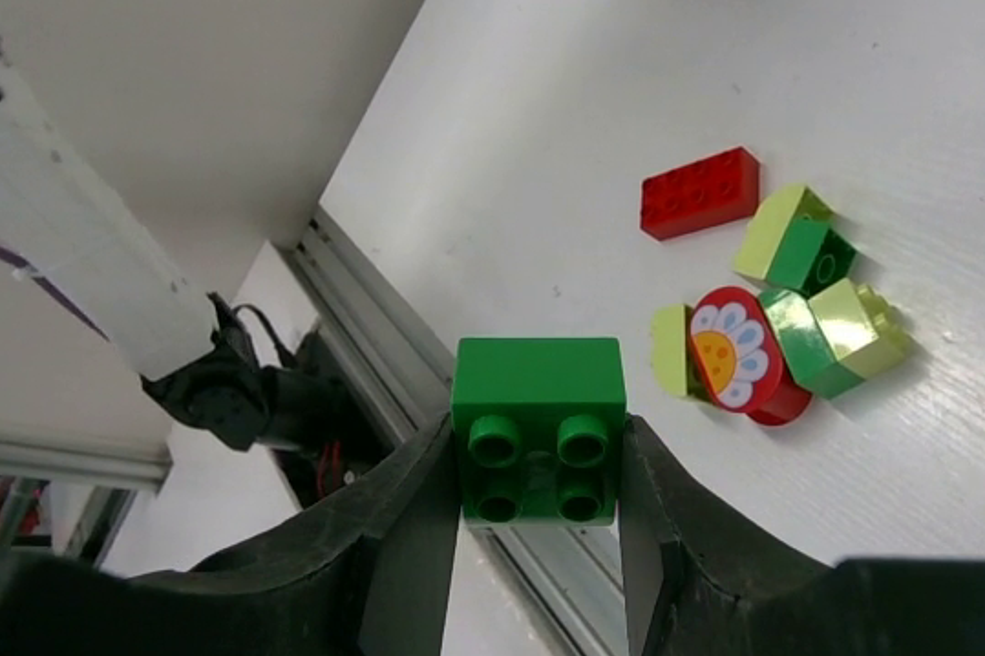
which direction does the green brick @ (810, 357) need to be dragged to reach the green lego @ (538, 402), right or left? Left
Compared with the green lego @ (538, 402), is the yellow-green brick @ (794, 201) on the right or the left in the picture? Right
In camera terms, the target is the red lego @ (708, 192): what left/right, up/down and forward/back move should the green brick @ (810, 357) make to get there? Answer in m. 0.027 m to the left, 0.083 m up and 0.076 m forward
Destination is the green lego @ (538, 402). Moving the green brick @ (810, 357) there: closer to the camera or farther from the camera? Closer
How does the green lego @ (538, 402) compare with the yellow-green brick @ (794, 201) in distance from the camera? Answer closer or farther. Closer
